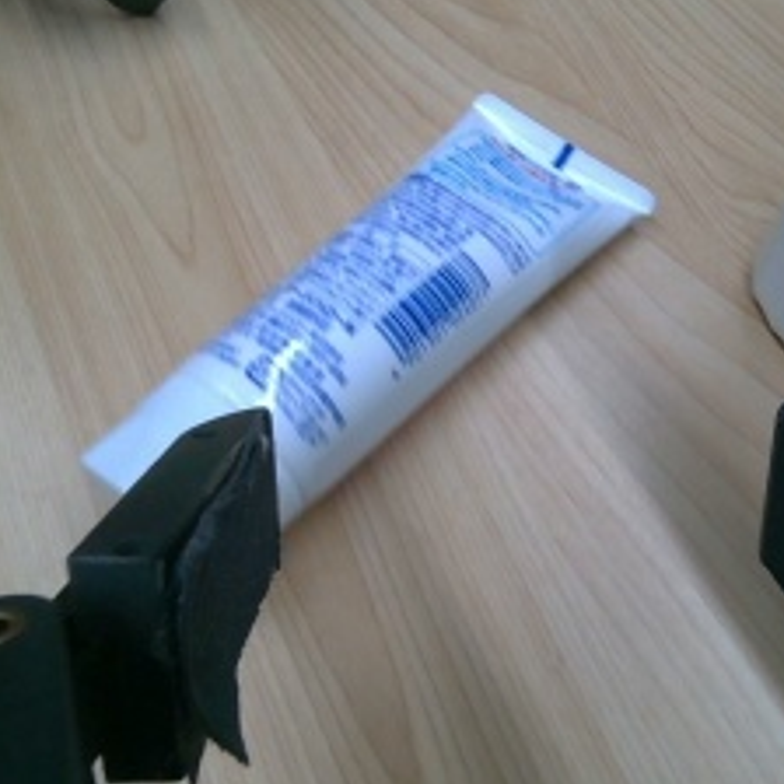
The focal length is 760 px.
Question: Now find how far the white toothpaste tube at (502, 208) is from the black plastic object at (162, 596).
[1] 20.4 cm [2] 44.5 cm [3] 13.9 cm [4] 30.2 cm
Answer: [3] 13.9 cm

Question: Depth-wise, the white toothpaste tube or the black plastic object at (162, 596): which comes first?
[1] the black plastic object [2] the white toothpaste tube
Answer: [1] the black plastic object

